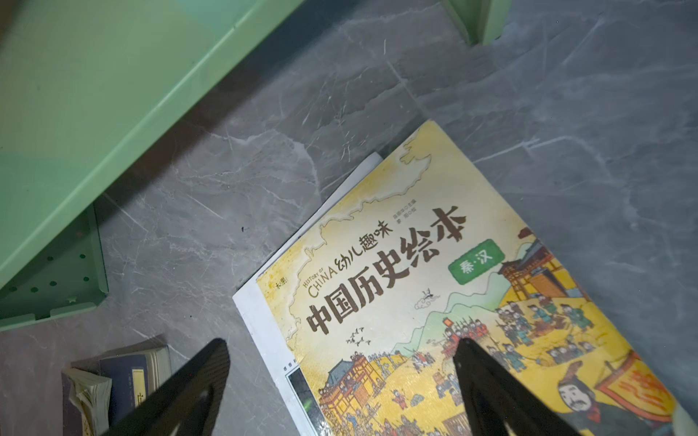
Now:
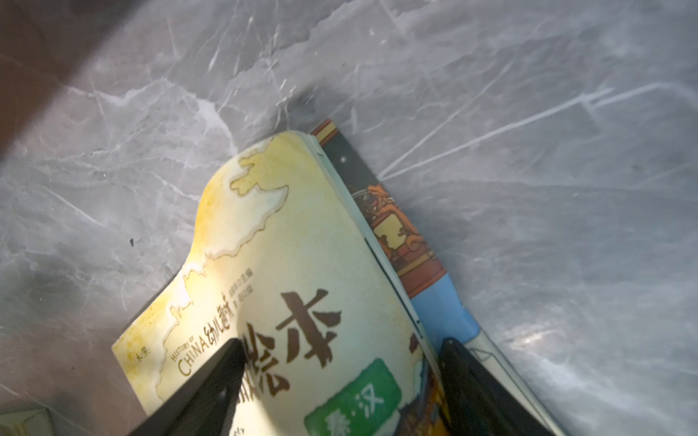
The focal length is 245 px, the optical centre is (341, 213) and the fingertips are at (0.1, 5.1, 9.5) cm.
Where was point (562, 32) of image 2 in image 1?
[510, 108]
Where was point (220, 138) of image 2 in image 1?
[306, 165]
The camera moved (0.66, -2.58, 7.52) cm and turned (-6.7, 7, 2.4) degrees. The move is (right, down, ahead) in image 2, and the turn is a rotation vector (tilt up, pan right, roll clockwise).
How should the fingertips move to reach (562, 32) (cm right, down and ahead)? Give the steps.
Match in image 1: (510, 108)
Lens distortion: small
Without the rotation = (510, 108) rotated by (6.7, -7, -2.4) degrees = (472, 75)
Parallax in x = 472 - 562 = -90 px
Pixels from centre = 472 - 341 = 131 px
Depth = (focal length × move right - pixels from centre × move ahead) / parallax = (245 × 0.66 - 131 × 7.52) / (-90) = (161.7 - 985.12) / (-90) = -823.42 / (-90) = 9.1 cm
Right of the camera ≈ 8.3 cm
Down from the camera ≈ -6.3 cm
Offset = (right, down, depth) - fingertips = (8.3, -6.3, 9.1) - (0.1, 5.1, 9.5) = (8.2, -11.4, -0.4) cm
Would the fingertips close on that exact spot? no
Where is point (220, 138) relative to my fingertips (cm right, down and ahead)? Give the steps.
Match in image 1: (306, 165)
Lens distortion: small
Without the rotation = (306, 165) rotated by (6.7, -7, -2.4) degrees = (270, 135)
Parallax in x = 270 - 220 = 50 px
Pixels from centre = 270 - 341 = -71 px
Depth = (focal length × move right - pixels from centre × move ahead) / parallax = (245 × 0.66 - (-71) × 7.52) / 50 = (161.7 - (-533.92)) / 50 = 695.62 / 50 = 13.9 cm
Right of the camera ≈ -6.9 cm
Down from the camera ≈ -3.9 cm
Offset = (right, down, depth) - fingertips = (-6.9, -3.9, 13.9) - (0.1, 5.1, 9.5) = (-7.0, -9.0, 4.4) cm
Would the fingertips close on that exact spot? no
